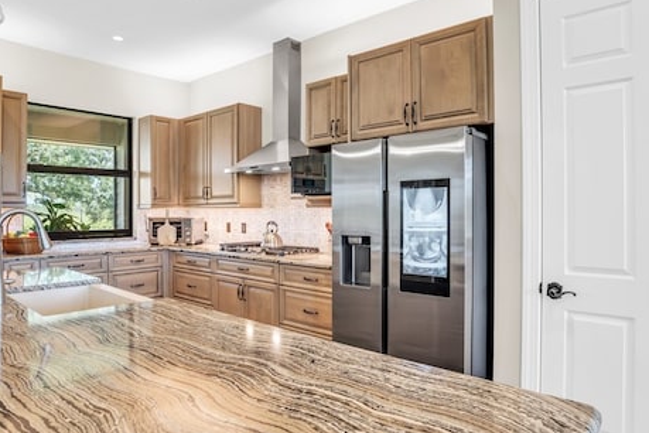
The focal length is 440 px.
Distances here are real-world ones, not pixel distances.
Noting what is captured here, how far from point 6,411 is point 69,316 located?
29.1 inches

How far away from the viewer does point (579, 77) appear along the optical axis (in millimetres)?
2088

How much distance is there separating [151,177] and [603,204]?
14.1 ft

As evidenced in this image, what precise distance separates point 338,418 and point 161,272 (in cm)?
439

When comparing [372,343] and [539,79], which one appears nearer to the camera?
[539,79]

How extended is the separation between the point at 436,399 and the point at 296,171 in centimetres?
289

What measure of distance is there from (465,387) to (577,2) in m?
1.98

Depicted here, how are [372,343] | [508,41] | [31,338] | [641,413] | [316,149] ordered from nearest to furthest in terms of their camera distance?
[31,338]
[641,413]
[508,41]
[372,343]
[316,149]

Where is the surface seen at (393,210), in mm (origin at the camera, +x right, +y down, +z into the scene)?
(430, -40, 2775)

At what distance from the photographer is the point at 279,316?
3631 millimetres

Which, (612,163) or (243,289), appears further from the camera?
(243,289)

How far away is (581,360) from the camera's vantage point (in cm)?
209

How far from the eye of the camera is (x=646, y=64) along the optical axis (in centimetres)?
192

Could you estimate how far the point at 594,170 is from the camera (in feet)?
6.75

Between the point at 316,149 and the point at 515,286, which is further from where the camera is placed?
the point at 316,149

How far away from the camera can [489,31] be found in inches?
98.1

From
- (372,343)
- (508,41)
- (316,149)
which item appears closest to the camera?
(508,41)

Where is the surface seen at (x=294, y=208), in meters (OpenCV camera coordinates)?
(-0.30, -0.08, 4.38)

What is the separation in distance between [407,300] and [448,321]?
28cm

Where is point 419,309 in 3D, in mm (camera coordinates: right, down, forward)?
(563, 551, 2661)

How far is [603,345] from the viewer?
203 centimetres

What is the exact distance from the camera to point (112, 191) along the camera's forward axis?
200 inches

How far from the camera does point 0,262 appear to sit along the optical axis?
1676 millimetres
